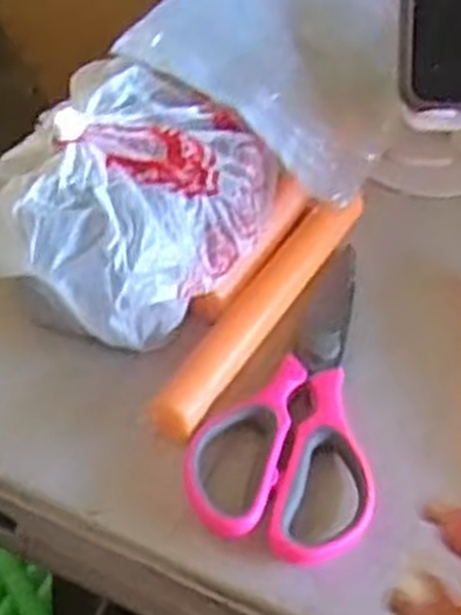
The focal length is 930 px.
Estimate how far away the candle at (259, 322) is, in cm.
45.4
